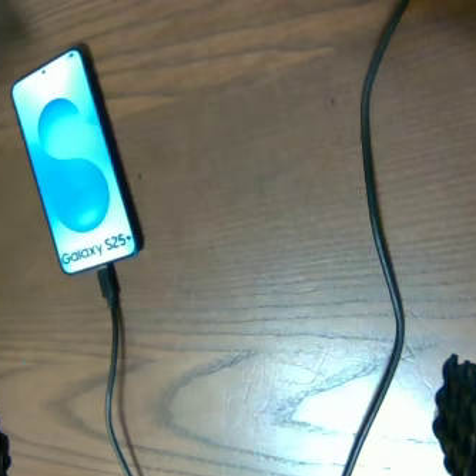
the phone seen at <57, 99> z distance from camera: 0.341 m
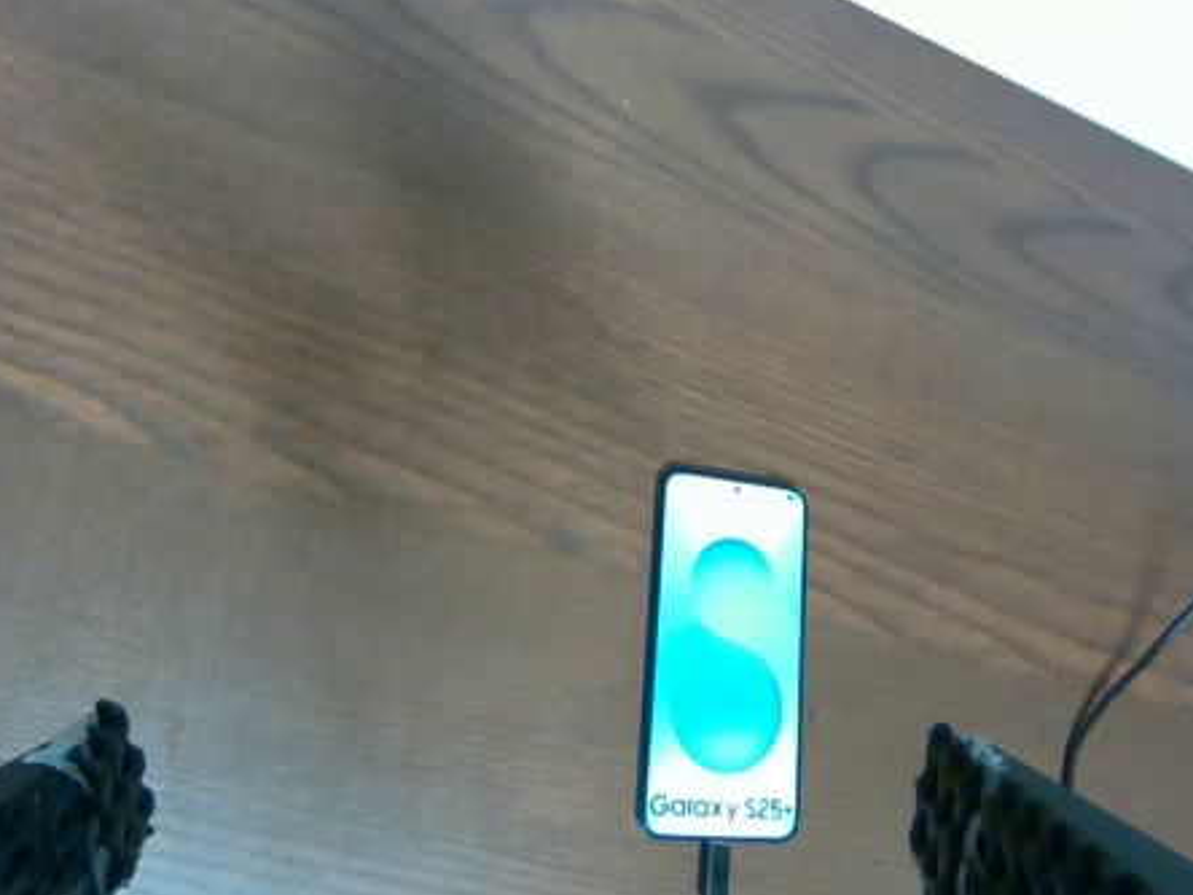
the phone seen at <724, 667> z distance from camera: 0.384 m
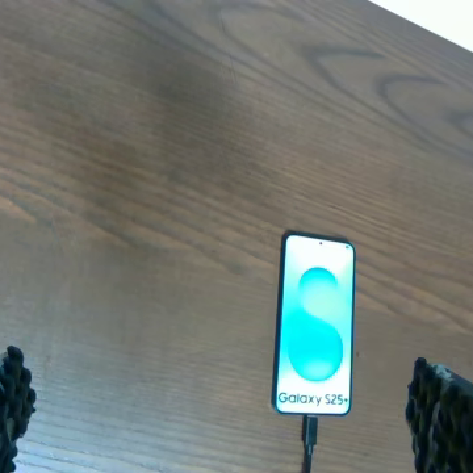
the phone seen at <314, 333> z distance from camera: 0.384 m
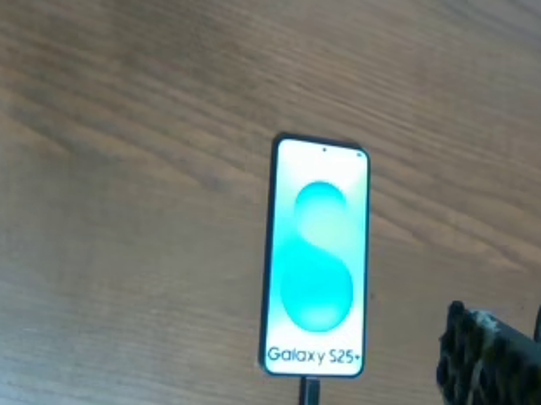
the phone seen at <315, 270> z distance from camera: 0.384 m
